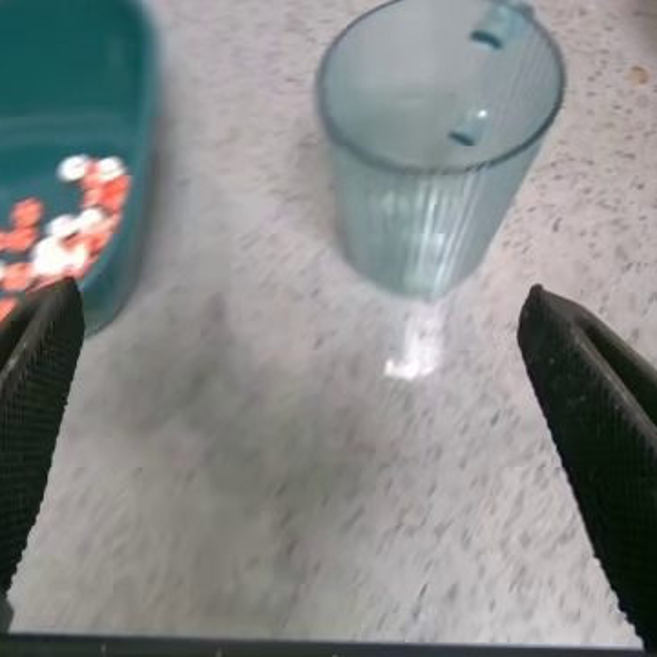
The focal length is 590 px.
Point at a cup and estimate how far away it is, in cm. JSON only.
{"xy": [438, 75], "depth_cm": 24.0}
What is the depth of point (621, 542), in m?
0.086
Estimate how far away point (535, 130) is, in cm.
20.5
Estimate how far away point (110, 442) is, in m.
0.286
